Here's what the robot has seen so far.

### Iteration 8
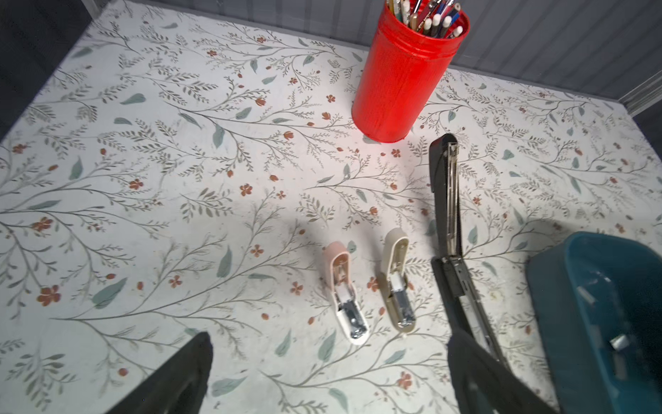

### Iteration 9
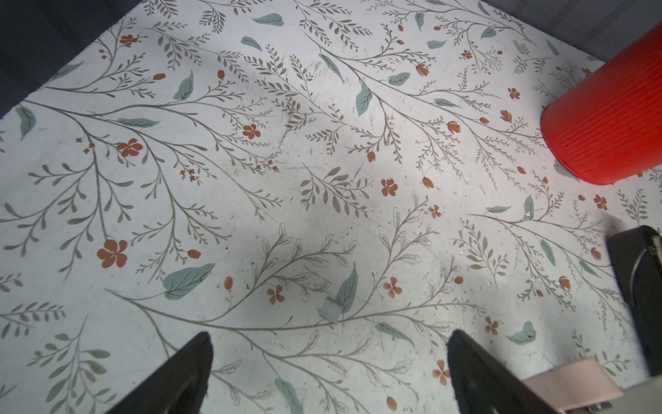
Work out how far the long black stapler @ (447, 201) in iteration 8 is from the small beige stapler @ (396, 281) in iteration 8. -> 4.4 inches
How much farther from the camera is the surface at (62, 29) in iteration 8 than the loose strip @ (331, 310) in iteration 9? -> 8.9 inches
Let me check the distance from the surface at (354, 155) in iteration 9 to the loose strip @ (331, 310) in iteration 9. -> 4.9 inches
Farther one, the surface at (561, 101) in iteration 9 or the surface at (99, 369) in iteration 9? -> The surface at (561, 101) in iteration 9
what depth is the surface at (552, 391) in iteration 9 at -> 5.0 inches
